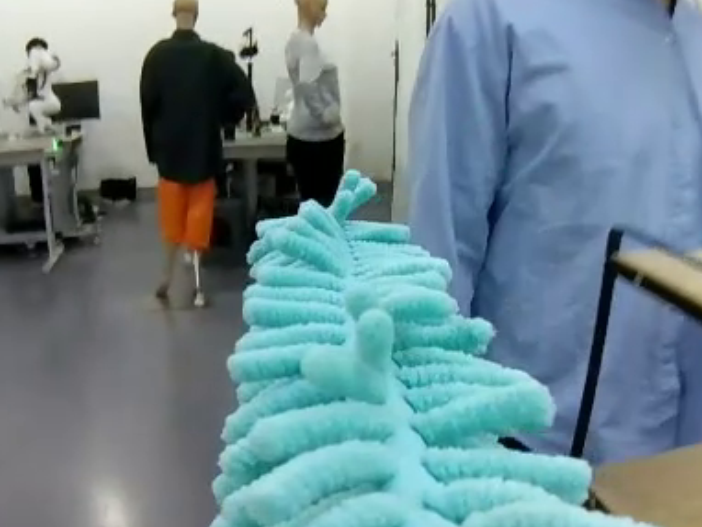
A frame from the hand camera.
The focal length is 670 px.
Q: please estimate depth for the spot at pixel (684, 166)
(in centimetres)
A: 64.8 centimetres.
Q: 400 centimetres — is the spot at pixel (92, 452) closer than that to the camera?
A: Yes.
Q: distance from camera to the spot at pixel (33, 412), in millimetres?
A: 2505 millimetres.
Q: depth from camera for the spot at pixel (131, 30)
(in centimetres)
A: 552.6 centimetres.
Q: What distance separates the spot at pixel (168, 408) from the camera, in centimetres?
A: 259.8 centimetres.
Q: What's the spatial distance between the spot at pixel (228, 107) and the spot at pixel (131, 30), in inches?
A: 110.5 inches.
